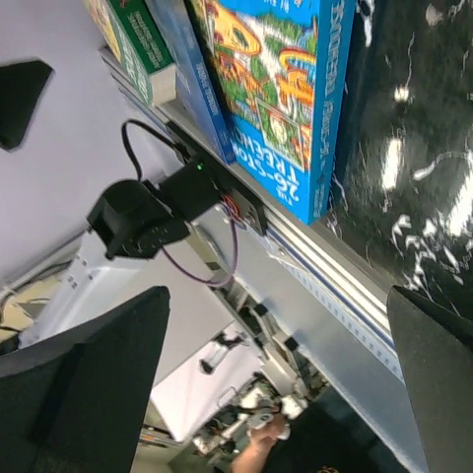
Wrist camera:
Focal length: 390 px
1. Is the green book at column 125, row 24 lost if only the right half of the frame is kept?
yes
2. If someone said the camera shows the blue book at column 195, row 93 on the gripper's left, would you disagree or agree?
agree
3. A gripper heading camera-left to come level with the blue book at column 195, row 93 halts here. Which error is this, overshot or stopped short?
stopped short
